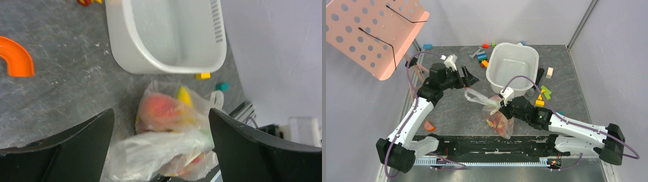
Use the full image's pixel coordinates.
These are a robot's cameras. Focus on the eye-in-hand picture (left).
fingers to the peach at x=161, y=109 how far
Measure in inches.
6.6 inches
